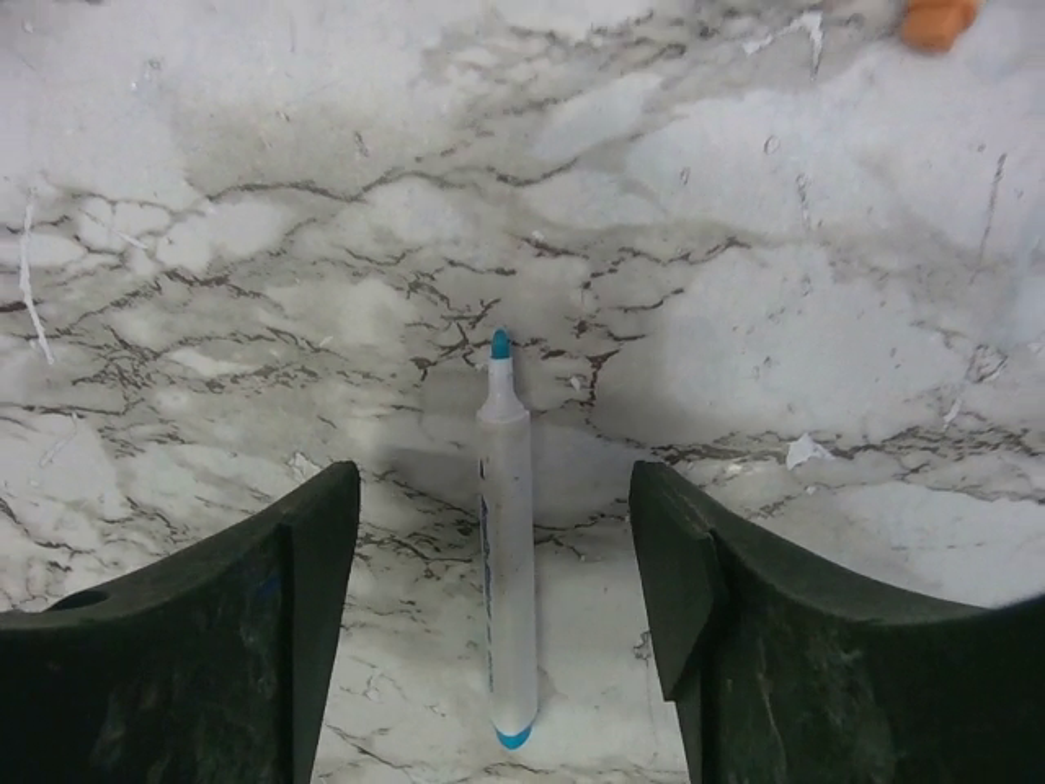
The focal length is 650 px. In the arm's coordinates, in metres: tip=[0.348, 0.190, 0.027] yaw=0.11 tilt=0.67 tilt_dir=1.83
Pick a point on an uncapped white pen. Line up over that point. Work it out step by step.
Uncapped white pen: pixel (506, 572)
Going straight down, the gripper lands at: (498, 468)
Gap right in the image ≈ 0.002 m
Gap up in the image ≈ -0.027 m
Image right, in the arm's axes = (cos(yaw), sin(yaw)) = (cos(0.11), sin(0.11)) = (0.994, 0.110)
Image up, in the arm's axes = (-sin(yaw), cos(yaw)) = (-0.110, 0.994)
Move = gap right · image right + gap up · image up = 0.002 · (0.994, 0.110) + (-0.027) · (-0.110, 0.994) = (0.005, -0.027) m
New position = tip + move = (0.348, 0.190) + (0.005, -0.027) = (0.353, 0.163) m
Distance to move = √(0.005² + (-0.027)²) = 0.027 m
Lined up to begin with (within 0.02 m)? 0.027 ≥ 0.02, so no
